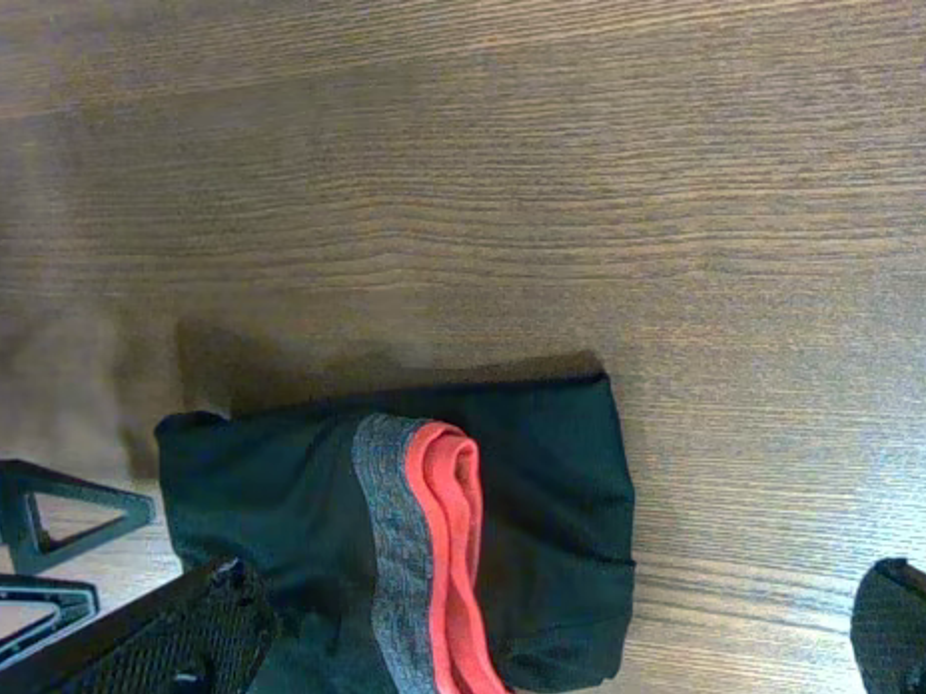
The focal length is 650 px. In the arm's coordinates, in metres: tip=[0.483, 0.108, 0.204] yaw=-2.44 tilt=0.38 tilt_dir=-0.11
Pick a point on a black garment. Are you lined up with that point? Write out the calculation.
Black garment: at (262, 489)
Going straight down, the gripper lands at: (678, 365)
Gap right in the picture ≈ -0.200 m
Gap up in the picture ≈ -0.068 m
Picture right, in the arm's axes = (cos(yaw), sin(yaw)) = (cos(-2.44), sin(-2.44)) = (-0.764, -0.645)
Picture up, in the arm's axes = (-sin(yaw), cos(yaw)) = (0.645, -0.764)
Move = gap right × picture right + gap up × picture up = -0.200 × (-0.764, -0.645) + (-0.068) × (0.645, -0.764) = (0.109, 0.181) m
New position = tip + move = (0.483, 0.108) + (0.109, 0.181) = (0.592, 0.289) m
Length of the move = √(0.109² + 0.181²) = 0.211 m
Lined up (within 0.02 m)? 0.211 ≥ 0.02, so no
